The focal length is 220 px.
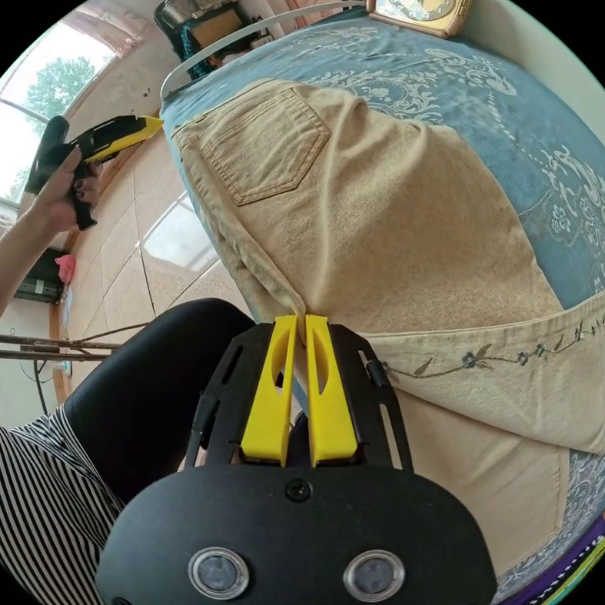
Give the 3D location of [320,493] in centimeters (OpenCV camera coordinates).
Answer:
(0.5, 4.6, 3.9)

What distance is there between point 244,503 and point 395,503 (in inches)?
1.50

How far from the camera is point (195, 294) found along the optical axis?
1.228 metres

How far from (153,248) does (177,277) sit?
1.565ft

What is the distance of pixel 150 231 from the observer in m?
1.548

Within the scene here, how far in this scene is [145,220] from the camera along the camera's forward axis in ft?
5.325

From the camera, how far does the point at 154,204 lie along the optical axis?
1627mm

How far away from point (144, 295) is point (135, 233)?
0.745m

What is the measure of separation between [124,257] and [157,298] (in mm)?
822

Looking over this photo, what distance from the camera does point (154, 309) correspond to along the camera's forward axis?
133.4 cm

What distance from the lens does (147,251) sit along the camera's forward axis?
1499 millimetres

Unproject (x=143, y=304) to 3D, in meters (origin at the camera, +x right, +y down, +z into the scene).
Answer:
(-1.214, -0.010, 1.389)

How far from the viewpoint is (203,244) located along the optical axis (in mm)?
1291

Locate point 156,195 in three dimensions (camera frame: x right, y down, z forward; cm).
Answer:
(-137.3, -105.0, 165.5)

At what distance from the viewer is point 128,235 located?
168.9 centimetres

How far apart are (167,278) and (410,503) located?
1653 millimetres

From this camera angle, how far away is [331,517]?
3.4cm
